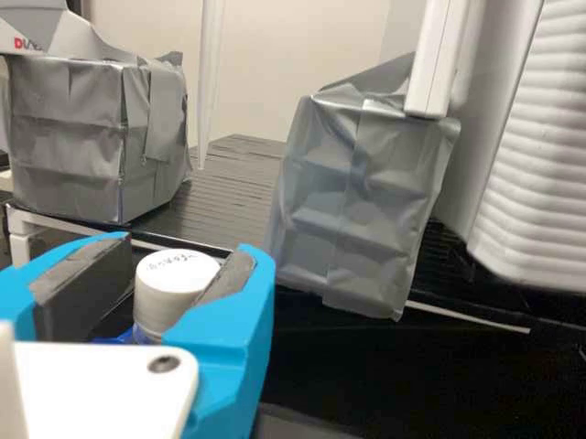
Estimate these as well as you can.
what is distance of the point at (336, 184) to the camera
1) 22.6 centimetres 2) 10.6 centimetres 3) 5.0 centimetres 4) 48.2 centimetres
1
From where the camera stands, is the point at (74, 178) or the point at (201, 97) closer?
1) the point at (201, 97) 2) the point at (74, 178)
1
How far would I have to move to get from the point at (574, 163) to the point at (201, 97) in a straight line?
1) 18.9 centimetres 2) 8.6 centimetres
1
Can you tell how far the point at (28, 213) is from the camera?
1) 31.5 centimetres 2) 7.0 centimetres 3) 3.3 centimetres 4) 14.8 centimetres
1
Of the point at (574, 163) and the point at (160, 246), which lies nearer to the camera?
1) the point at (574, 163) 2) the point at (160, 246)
1
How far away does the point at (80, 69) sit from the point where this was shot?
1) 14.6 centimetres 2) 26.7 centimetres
2
